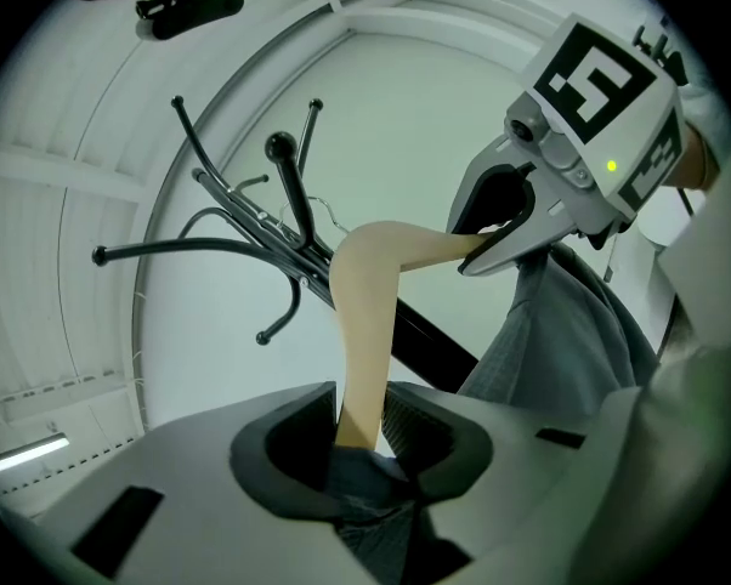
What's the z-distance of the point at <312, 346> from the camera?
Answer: 59.0 centimetres
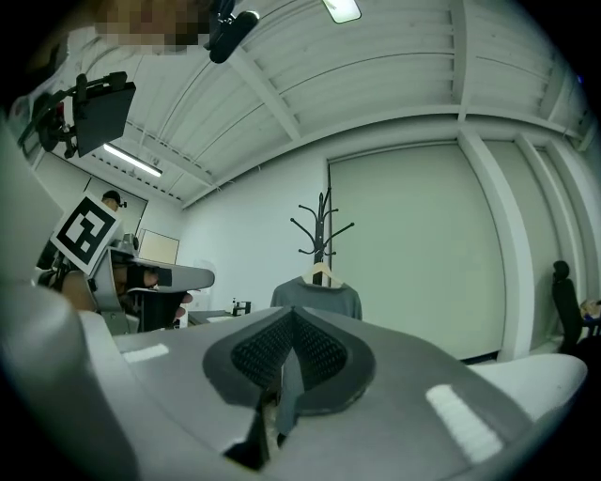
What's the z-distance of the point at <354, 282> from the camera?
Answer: 114.3 centimetres
